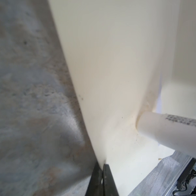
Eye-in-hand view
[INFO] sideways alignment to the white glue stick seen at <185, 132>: right by 2 inches
